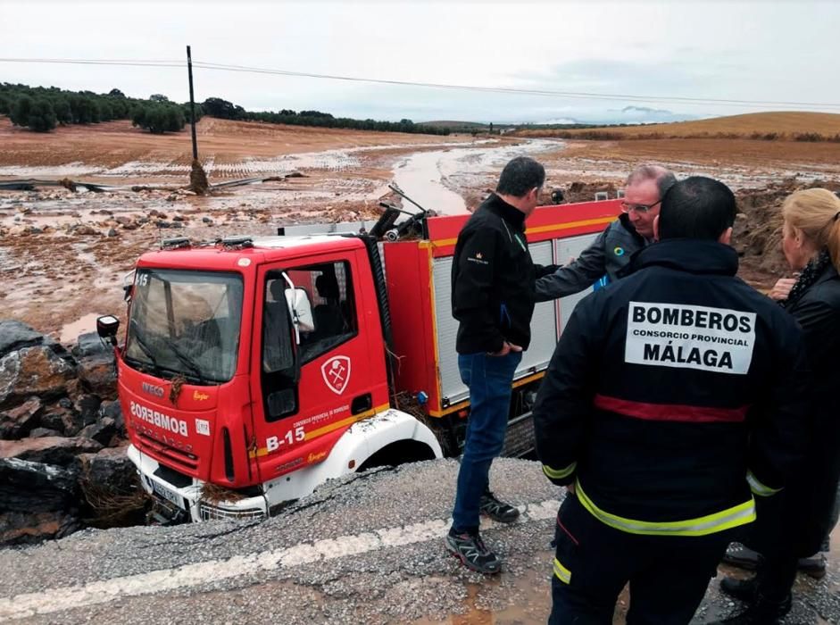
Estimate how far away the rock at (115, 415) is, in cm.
629.7
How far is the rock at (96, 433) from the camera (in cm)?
593.0
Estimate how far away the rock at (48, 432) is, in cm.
597.3
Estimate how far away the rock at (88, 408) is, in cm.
646.5
